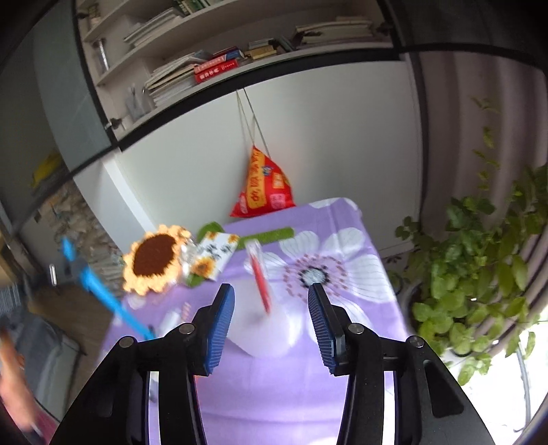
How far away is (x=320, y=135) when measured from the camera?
572 mm

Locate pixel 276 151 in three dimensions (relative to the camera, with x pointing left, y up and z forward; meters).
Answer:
(-0.012, 0.250, 0.608)

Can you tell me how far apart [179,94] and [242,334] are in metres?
0.665

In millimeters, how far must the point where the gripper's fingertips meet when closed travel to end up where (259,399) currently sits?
181

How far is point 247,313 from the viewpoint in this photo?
203 mm

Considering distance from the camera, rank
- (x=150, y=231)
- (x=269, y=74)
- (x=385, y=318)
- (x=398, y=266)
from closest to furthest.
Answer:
(x=385, y=318)
(x=269, y=74)
(x=150, y=231)
(x=398, y=266)

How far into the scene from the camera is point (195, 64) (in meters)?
0.468

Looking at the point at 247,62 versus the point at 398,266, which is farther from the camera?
the point at 398,266

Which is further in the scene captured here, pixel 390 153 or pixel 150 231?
pixel 150 231

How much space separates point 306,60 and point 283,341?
0.659 m

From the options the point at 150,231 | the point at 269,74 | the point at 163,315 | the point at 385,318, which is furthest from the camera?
the point at 150,231

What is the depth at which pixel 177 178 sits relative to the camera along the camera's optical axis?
2.157ft

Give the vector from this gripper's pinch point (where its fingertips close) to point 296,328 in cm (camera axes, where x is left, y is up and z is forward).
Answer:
(-3.2, -9.2, 13.8)

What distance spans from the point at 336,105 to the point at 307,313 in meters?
0.552

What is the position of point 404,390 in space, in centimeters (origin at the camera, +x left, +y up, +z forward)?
(-4.8, -5.6, 4.9)

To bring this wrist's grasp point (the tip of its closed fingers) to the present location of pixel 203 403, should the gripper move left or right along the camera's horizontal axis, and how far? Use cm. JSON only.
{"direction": "left", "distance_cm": 9.4}

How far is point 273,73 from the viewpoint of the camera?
0.467 metres

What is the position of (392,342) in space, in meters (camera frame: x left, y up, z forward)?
(-0.050, -0.046, 0.069)

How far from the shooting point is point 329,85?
1.548 ft

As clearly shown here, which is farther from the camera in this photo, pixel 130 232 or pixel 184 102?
pixel 130 232

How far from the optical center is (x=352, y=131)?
55.7 cm

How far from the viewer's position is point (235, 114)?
1.753 feet

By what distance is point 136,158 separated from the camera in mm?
599

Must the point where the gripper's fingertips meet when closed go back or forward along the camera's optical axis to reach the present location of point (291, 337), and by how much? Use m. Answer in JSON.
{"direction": "forward", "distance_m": 0.129}

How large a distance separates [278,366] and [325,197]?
1.915 ft

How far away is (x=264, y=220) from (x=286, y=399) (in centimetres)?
37.0

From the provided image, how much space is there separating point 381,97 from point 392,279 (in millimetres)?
698
